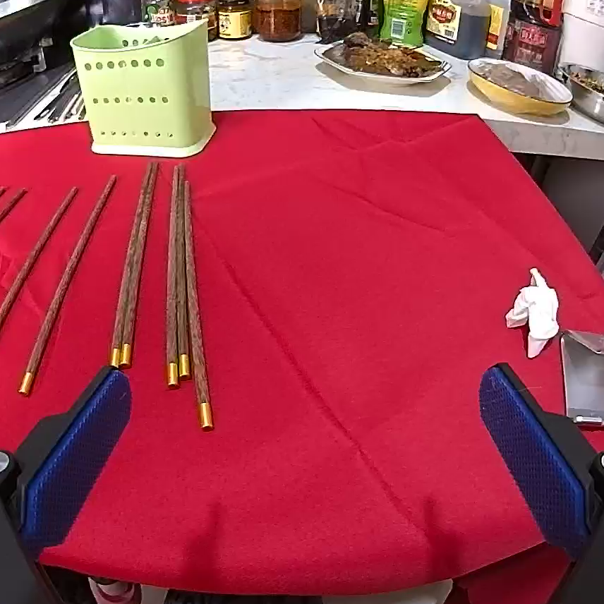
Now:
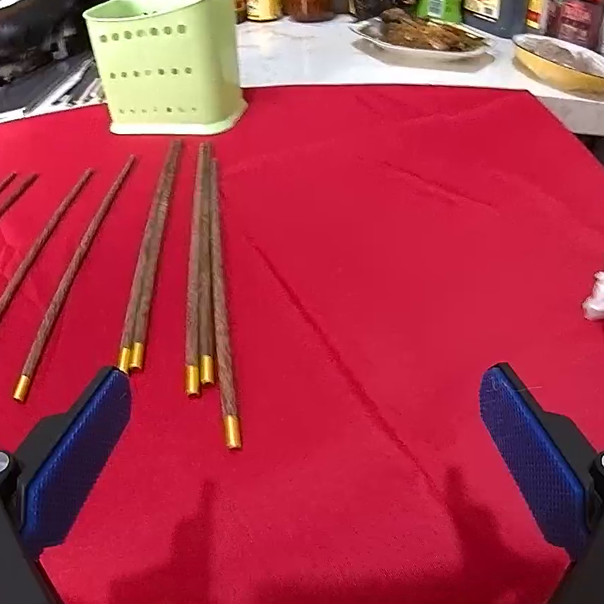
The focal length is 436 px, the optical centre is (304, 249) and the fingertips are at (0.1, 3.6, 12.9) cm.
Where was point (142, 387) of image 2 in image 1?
[131, 380]
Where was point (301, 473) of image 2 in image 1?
[262, 450]
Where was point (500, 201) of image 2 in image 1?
[445, 224]
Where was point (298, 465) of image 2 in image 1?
[259, 443]
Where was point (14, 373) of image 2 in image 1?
[18, 373]
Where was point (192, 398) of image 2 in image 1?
[172, 388]
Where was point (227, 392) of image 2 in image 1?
[201, 384]
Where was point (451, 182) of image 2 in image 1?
[401, 206]
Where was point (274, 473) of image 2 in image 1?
[241, 450]
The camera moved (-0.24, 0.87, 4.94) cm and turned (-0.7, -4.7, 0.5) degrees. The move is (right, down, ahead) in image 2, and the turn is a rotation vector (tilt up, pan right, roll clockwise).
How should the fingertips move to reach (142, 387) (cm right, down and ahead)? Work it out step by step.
Same point in image 1: (131, 380)
Lens distortion: too large to triangulate
Depth ≈ 21.0 cm
Right of the camera ≈ -8.5 cm
Down from the camera ≈ 7.2 cm
Offset = (right, down, depth) - fingertips = (-8.5, 7.2, 21.0) - (0.1, 3.6, 12.9) = (-8.6, 3.6, 8.1) cm
Between the fingers? no
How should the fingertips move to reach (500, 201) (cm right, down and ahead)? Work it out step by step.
Same point in image 1: (445, 224)
Lens distortion: too large to triangulate
Depth ≈ 31.5 cm
Right of the camera ≈ 15.4 cm
Down from the camera ≈ -3.8 cm
Offset = (right, down, depth) - fingertips = (15.4, -3.8, 31.5) - (0.1, 3.6, 12.9) = (15.3, -7.4, 18.6) cm
Between the fingers? no
